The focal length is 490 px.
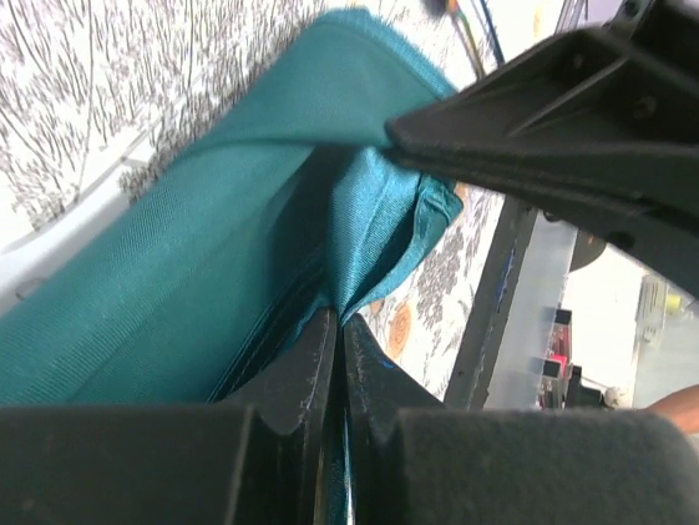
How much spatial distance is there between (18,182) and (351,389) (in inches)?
3.10

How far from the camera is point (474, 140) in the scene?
0.486 feet

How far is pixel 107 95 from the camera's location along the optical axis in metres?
0.111

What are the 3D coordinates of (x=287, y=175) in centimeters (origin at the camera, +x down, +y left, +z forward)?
(-2.6, 1.8, 14.5)

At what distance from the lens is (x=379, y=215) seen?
0.147 metres

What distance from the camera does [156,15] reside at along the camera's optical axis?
11.9cm

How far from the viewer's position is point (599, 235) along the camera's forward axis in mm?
158

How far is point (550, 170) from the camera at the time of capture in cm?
14.6

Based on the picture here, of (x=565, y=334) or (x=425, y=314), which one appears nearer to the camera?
(x=425, y=314)

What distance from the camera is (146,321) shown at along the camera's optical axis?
0.374ft

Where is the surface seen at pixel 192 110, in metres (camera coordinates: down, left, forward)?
(-0.041, 0.043, 0.132)

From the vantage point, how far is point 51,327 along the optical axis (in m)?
0.096

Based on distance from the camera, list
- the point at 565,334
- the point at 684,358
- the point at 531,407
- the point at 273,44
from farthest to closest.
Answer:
the point at 684,358 > the point at 565,334 > the point at 531,407 > the point at 273,44

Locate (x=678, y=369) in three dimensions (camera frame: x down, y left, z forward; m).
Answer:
(0.517, -1.586, 2.346)

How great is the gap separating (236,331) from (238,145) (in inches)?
2.12

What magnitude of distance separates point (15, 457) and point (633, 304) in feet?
8.690

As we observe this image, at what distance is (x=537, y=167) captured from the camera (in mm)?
146

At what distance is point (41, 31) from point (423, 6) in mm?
199

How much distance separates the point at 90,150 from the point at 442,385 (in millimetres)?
304

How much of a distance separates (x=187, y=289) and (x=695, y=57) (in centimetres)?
17.4

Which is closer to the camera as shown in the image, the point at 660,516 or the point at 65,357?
the point at 660,516

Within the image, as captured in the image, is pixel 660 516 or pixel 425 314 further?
pixel 425 314

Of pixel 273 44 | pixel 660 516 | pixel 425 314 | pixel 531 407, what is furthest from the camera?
pixel 531 407
